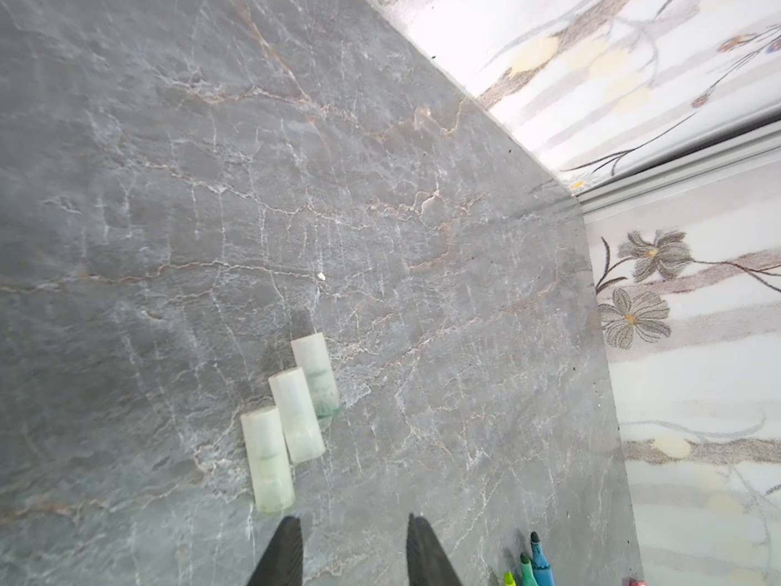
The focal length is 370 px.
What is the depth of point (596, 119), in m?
0.498
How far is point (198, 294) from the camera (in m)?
0.145
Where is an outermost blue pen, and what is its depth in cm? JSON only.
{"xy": [542, 570], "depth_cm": 29.6}
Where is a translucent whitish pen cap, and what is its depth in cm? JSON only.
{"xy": [288, 384], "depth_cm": 15.5}
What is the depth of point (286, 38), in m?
0.201
